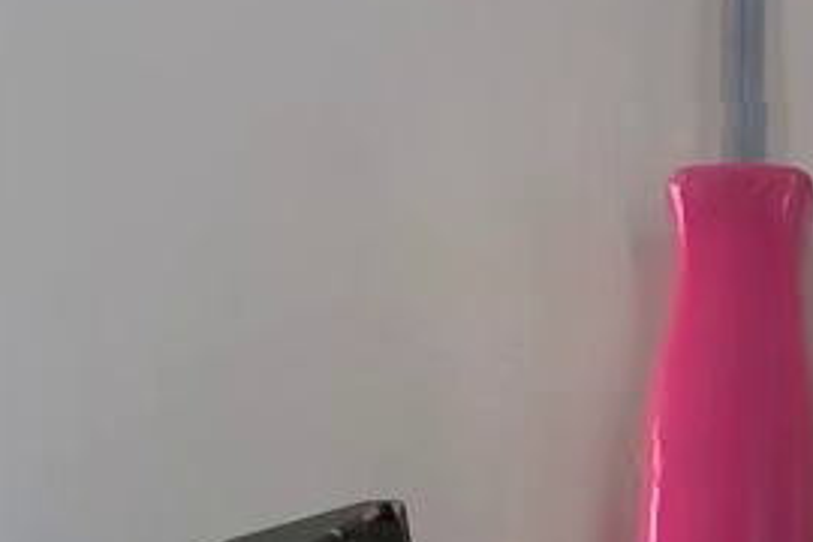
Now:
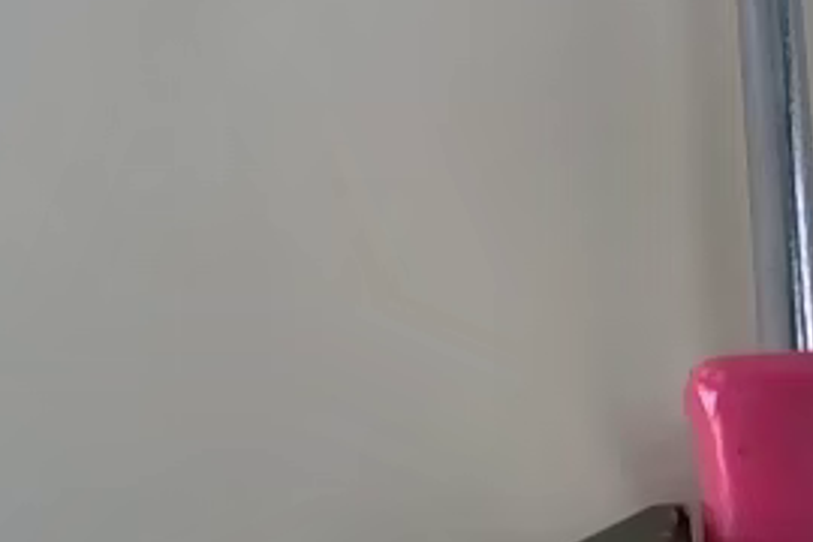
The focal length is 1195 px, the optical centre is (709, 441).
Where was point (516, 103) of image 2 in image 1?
out of view
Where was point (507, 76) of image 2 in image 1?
out of view
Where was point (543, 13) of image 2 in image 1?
out of view
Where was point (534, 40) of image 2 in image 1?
out of view
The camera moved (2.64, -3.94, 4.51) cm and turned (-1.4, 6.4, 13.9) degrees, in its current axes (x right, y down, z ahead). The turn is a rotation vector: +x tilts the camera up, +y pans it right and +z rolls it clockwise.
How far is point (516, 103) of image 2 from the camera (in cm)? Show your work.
Same point in image 1: out of view, so can't triangulate
Estimated depth ≈ 11.0 cm
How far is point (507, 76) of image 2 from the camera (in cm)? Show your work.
Same point in image 1: out of view, so can't triangulate
Estimated depth ≈ 11.1 cm
